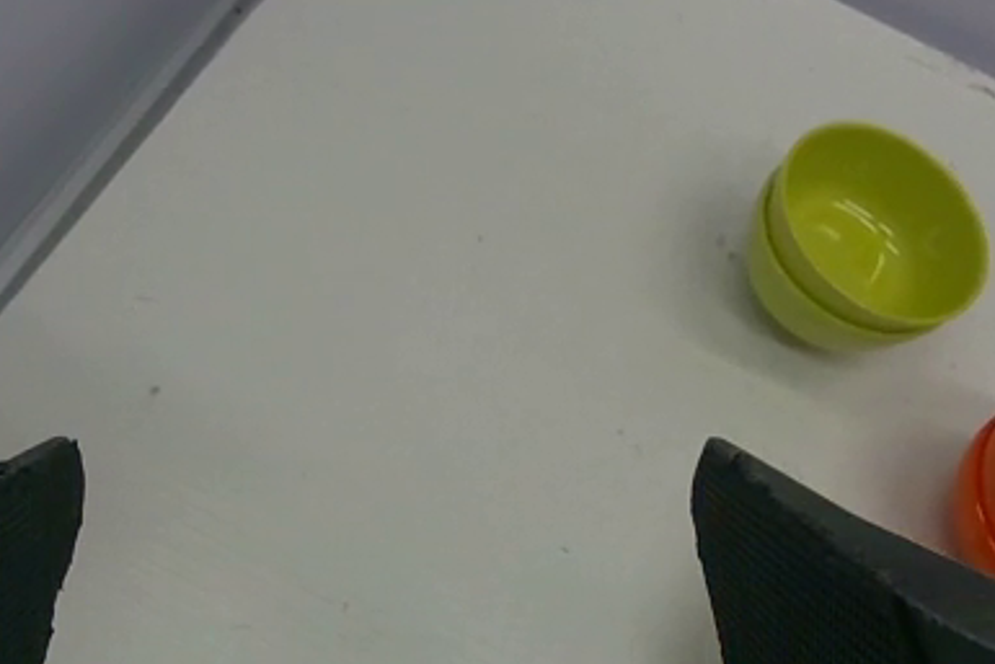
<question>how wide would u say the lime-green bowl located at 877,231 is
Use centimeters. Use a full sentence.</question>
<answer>The physical width of the lime-green bowl located at 877,231 comes out to 11.3 centimetres.</answer>
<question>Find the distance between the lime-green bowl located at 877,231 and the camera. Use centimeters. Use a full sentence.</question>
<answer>Along the camera's viewing axis, the lime-green bowl located at 877,231 is 53.7 centimetres out.</answer>
